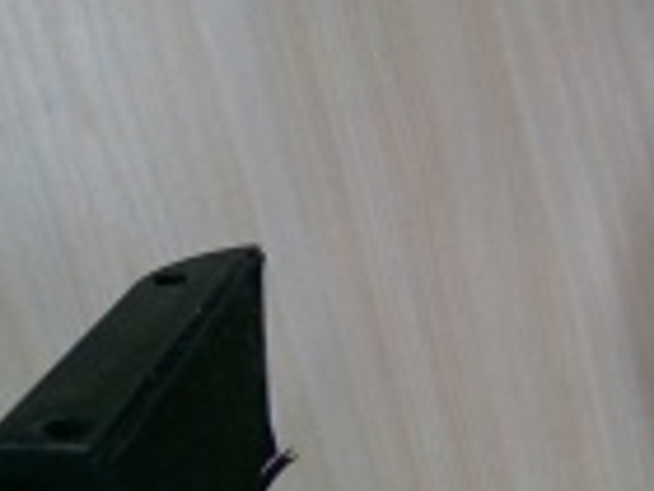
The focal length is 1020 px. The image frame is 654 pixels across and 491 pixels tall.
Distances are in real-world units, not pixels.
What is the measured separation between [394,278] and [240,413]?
21.2 centimetres

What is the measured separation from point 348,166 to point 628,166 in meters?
0.08

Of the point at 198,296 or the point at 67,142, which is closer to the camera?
the point at 198,296

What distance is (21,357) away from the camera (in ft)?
1.04

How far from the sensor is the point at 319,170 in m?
0.29

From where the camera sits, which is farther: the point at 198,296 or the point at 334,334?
the point at 334,334

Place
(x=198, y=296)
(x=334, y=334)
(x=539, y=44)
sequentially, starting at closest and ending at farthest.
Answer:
(x=198, y=296)
(x=539, y=44)
(x=334, y=334)

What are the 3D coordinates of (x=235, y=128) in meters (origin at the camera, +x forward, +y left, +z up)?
(0.292, 0.024, 0.033)

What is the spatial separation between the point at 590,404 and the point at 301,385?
0.09 meters

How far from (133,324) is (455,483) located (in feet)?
0.85

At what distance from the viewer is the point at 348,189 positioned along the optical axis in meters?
0.30

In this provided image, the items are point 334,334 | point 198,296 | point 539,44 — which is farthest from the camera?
point 334,334

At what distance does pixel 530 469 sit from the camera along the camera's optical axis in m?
0.33

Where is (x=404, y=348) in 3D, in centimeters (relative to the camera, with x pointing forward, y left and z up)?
(31.3, -2.5, -3.2)

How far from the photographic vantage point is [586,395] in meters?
0.32

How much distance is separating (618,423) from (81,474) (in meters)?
0.28

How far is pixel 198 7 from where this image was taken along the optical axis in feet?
0.92

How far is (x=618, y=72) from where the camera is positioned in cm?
28.2

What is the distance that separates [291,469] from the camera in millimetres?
329

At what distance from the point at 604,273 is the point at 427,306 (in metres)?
0.06

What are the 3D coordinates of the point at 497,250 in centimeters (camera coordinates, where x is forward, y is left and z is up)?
(30.1, -5.2, -0.1)

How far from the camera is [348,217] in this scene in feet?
0.98

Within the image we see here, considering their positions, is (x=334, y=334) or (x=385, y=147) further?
(x=334, y=334)
